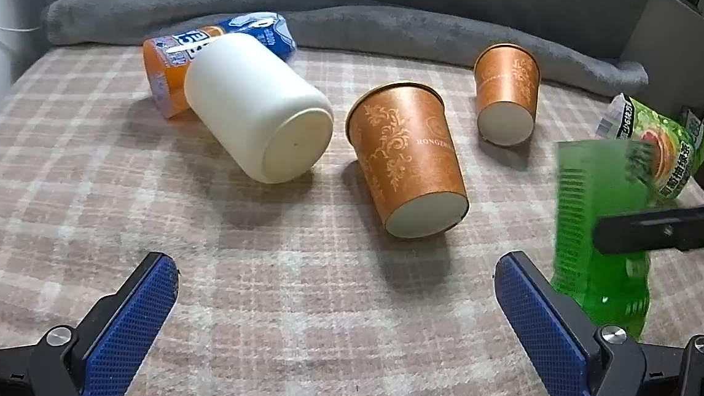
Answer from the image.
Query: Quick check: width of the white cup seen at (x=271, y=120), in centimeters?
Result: 6.6
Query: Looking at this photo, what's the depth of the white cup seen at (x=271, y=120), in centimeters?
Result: 21.4
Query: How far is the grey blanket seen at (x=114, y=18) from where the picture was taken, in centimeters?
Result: 35.5
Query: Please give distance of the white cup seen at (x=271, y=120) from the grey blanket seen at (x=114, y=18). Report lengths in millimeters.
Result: 286
